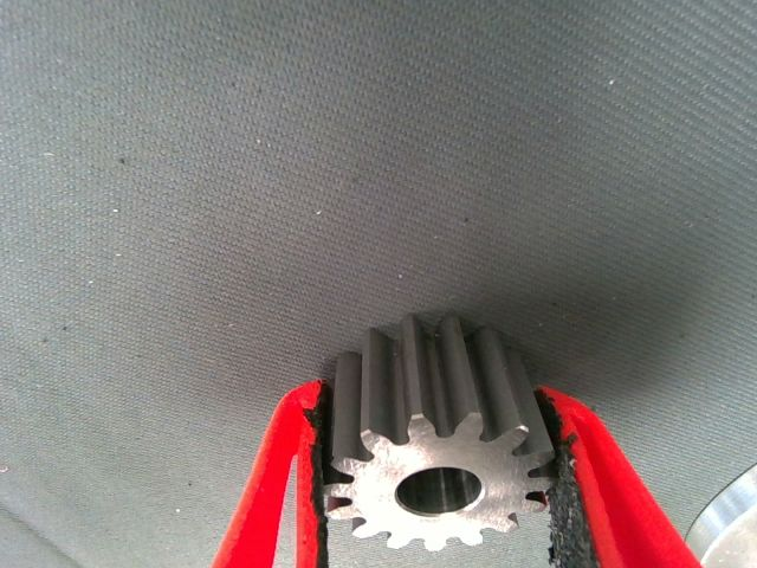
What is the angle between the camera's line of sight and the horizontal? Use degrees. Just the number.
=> 56
